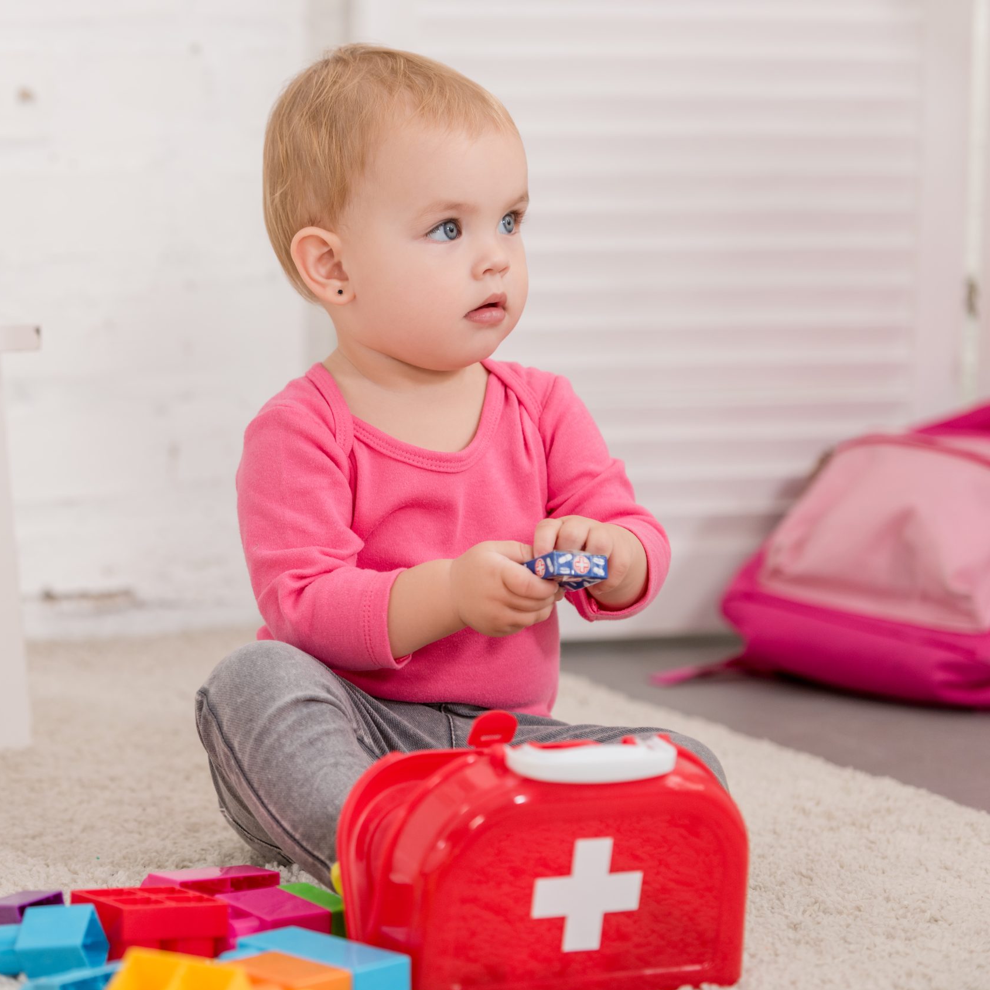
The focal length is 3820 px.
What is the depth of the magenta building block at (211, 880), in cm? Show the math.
Edges: (141, 885), (280, 877)
Actual size ≈ 7.3 cm
Size in pixels = √((280 - 141)² + (885 - 877)²) = 139 px
Depth = focal length × actual size / size in pixels = 3820 × 7.3 / 139 = 200.6 cm
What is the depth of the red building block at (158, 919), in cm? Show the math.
Edges: (71, 904), (222, 901)
Actual size ≈ 7.5 cm
Size in pixels = √((222 - 71)² + (904 - 901)²) = 151 px
Depth = focal length × actual size / size in pixels = 3820 × 7.5 / 151 = 189.7 cm
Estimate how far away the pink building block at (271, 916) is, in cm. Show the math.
Edges: (229, 926), (331, 913)
Actual size ≈ 5.2 cm
Size in pixels = √((331 - 229)² + (926 - 913)²) = 103 px
Depth = focal length × actual size / size in pixels = 3820 × 5.2 / 103 = 192.9 cm
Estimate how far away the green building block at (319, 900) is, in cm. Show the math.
Edges: (284, 883), (344, 937)
Actual size ≈ 4.1 cm
Size in pixels = √((344 - 284)² + (937 - 883)²) = 81 px
Depth = focal length × actual size / size in pixels = 3820 × 4.1 / 81 = 193.4 cm
